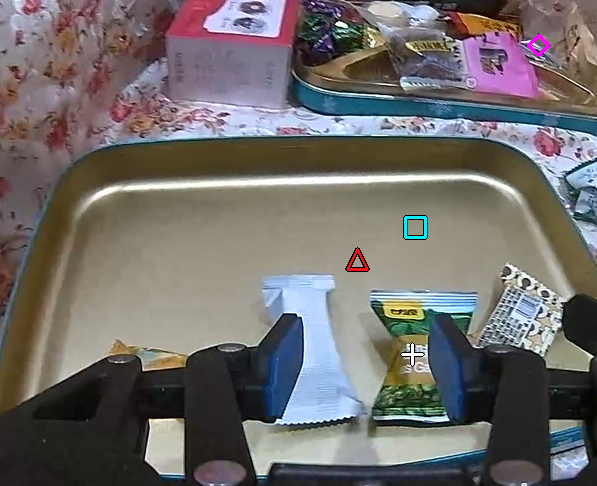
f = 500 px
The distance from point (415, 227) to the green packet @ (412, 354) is 4.3 inches.
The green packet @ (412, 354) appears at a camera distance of 8.6 inches.
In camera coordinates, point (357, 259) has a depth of 11.3 inches.
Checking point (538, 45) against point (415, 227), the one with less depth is point (415, 227).
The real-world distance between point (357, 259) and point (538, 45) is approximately 11.2 inches.
